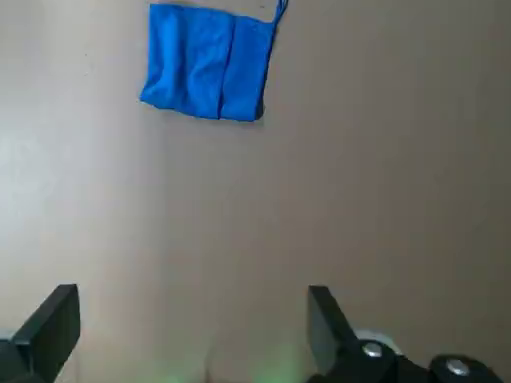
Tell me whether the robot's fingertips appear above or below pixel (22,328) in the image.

above

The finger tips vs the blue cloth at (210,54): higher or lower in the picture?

lower

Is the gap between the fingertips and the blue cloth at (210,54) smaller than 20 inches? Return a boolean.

true

